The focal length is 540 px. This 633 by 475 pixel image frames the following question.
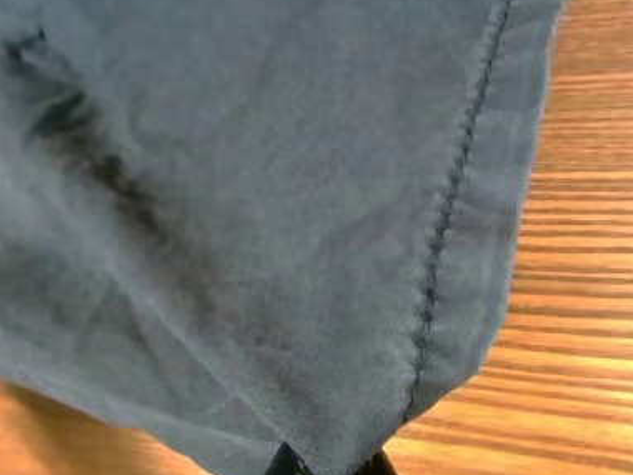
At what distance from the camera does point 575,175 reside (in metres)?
0.20

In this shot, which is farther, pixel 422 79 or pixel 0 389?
pixel 0 389

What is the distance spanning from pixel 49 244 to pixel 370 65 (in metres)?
0.19

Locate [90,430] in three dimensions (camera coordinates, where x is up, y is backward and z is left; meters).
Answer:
(-0.121, -0.342, 0.141)

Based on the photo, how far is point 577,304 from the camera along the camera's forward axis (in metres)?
0.21

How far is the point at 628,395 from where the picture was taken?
0.21m

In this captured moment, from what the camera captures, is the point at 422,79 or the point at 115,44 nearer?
the point at 422,79

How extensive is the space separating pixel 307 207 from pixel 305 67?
5.7cm

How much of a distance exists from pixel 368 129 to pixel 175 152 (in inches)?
3.59

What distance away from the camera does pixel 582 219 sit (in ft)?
0.67

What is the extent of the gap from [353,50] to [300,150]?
0.148 feet

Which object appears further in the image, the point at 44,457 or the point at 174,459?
the point at 44,457

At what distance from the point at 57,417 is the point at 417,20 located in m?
0.32

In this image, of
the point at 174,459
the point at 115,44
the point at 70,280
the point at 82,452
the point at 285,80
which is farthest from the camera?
the point at 82,452

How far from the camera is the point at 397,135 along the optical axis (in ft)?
0.70

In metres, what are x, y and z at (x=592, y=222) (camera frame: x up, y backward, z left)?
(0.006, -0.202, -0.106)

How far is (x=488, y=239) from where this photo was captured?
0.21 m

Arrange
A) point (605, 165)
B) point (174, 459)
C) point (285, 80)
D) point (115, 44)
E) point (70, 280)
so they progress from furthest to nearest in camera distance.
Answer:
1. point (174, 459)
2. point (70, 280)
3. point (115, 44)
4. point (285, 80)
5. point (605, 165)

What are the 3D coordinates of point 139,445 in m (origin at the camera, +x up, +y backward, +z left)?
(-0.126, -0.329, 0.107)

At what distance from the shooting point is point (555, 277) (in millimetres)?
212

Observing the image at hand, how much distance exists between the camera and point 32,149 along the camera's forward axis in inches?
10.60

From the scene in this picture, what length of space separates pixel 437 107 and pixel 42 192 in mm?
195

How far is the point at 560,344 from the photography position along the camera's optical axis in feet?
0.71
